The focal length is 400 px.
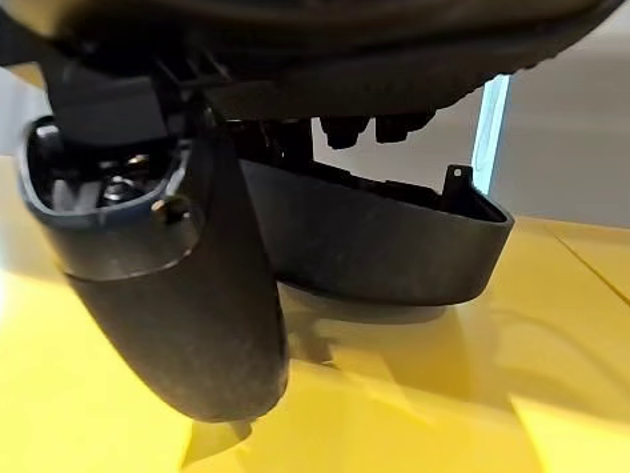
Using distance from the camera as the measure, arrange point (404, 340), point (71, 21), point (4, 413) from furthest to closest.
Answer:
point (404, 340) → point (4, 413) → point (71, 21)

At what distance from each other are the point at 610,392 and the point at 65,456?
0.173 metres

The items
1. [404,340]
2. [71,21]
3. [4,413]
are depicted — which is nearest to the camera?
[71,21]

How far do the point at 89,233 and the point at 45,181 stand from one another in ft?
0.037

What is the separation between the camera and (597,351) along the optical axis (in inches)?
6.64

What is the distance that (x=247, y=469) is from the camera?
0.104 m

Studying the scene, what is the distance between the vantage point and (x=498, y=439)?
11.9 centimetres

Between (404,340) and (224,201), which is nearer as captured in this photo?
(224,201)

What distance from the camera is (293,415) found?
0.396 ft

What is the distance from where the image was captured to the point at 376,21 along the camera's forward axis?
0.173ft

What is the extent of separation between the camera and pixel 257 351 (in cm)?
7.3

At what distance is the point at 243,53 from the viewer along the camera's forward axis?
58 mm

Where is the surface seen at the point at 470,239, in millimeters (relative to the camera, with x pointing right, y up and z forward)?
(48, -1, 127)

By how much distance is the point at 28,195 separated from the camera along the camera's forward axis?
0.053m

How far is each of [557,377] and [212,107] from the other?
0.497 feet

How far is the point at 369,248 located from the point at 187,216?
73 millimetres

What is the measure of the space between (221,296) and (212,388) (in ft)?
0.066

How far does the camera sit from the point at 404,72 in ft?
0.207

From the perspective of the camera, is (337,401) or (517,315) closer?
(337,401)

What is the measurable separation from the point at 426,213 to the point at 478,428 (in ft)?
0.215

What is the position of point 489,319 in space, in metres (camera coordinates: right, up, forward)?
(0.078, -0.037, 0.184)

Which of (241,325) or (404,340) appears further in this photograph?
(404,340)

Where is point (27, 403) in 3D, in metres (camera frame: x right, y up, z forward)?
(-0.087, -0.050, 0.118)
